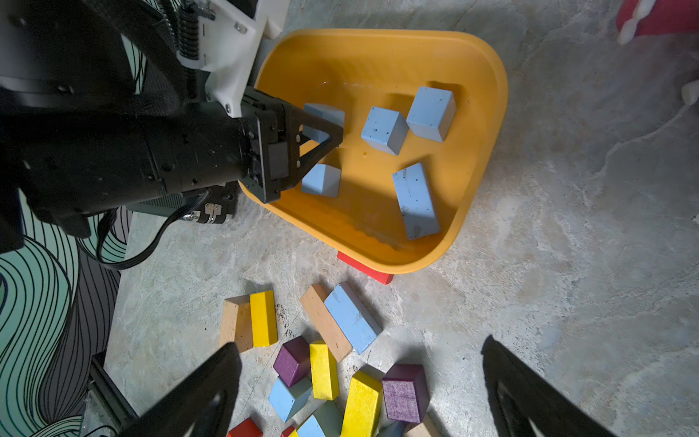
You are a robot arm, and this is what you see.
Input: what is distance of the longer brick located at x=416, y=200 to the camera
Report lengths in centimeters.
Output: 21.8 centimeters.
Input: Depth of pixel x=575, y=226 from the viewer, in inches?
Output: 7.1 inches.
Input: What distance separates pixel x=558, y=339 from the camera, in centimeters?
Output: 17.8 centimeters.
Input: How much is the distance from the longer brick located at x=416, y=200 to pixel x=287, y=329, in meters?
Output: 0.214 meters.
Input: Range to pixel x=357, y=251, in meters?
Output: 0.190 meters.
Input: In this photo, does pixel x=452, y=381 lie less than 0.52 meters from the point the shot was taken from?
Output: Yes.
